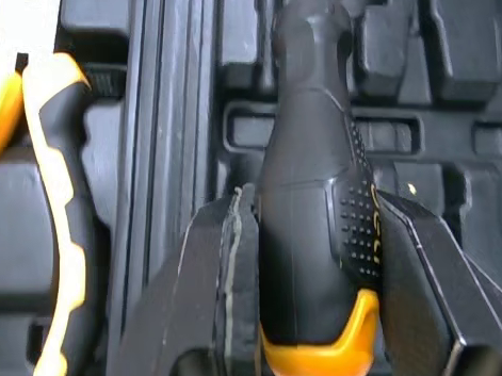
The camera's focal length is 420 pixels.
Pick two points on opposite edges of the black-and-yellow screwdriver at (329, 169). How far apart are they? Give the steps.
Actual span ≈ 2.4 cm
Edge pixels: (260, 171), (371, 169)
Span in the image = √((371 − 260)² + (171 − 169)²) = 111 px
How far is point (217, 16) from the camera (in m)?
0.13
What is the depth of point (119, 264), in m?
0.12
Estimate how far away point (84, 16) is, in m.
0.13
